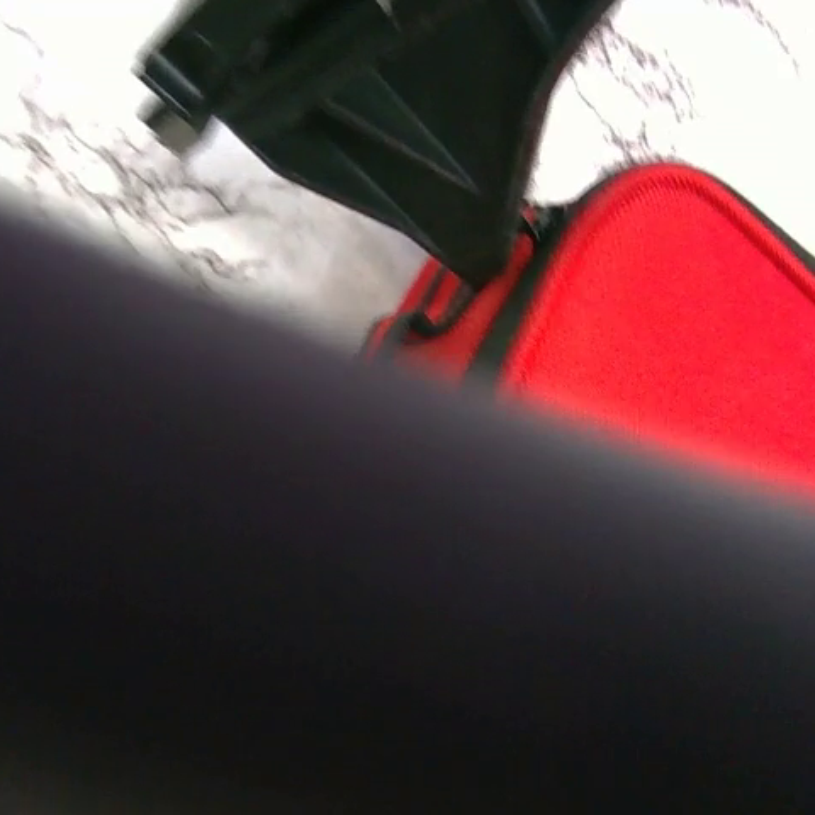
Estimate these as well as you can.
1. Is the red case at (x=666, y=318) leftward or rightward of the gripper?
right
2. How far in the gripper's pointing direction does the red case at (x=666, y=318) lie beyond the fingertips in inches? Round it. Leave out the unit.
2
